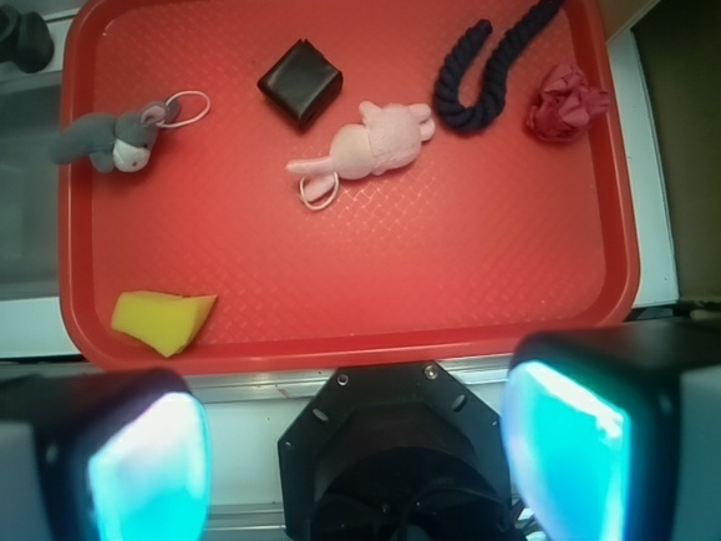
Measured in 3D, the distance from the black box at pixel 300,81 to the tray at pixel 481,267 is 183 mm.
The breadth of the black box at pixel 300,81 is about 45 mm.
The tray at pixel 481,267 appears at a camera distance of 297 mm.
